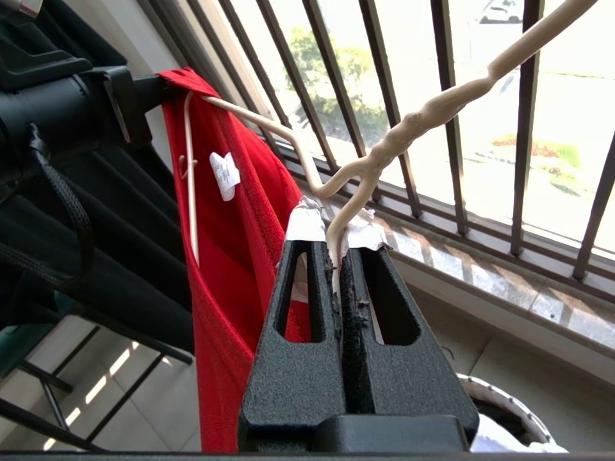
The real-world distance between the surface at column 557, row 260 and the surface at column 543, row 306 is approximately 10.5 centimeters.
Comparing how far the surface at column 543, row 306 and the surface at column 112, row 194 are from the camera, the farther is the surface at column 543, row 306.
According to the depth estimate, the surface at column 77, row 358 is 179.1 centimeters from the camera.
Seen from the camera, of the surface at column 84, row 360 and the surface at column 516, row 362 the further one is the surface at column 84, row 360.
